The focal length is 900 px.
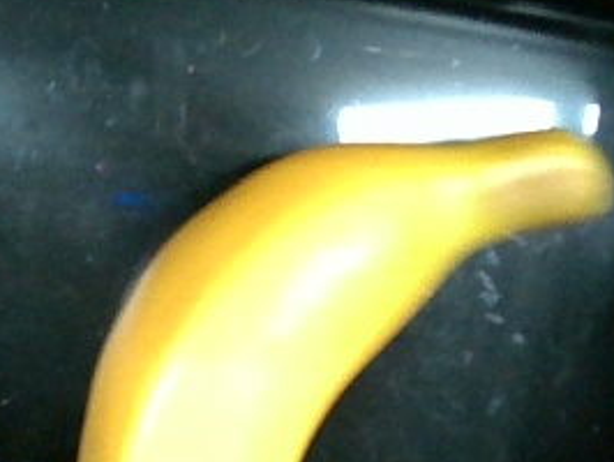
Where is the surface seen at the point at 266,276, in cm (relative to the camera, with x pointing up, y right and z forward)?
(-0.7, -0.7, 14.4)

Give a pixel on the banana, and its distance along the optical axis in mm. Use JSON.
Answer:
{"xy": [252, 393], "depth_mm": 141}

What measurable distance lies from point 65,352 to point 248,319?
0.169 feet

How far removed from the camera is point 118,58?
0.561 ft

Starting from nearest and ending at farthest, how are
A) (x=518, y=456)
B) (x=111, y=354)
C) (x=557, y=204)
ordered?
1. (x=111, y=354)
2. (x=557, y=204)
3. (x=518, y=456)

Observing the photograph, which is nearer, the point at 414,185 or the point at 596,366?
the point at 414,185

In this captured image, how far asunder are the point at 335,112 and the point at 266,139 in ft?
0.048

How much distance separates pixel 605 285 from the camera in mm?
192

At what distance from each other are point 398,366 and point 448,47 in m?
0.064

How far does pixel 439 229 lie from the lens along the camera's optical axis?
6.11 inches

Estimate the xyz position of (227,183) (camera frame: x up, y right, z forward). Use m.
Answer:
(0.009, -0.016, 0.176)

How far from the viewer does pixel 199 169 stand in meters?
0.175

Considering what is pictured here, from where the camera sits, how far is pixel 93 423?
0.148m

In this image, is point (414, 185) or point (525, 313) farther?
point (525, 313)

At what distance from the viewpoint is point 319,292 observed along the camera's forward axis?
14.5 centimetres

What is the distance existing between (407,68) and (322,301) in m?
0.058

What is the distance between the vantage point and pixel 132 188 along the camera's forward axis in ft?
0.569

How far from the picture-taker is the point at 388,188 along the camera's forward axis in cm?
15.3
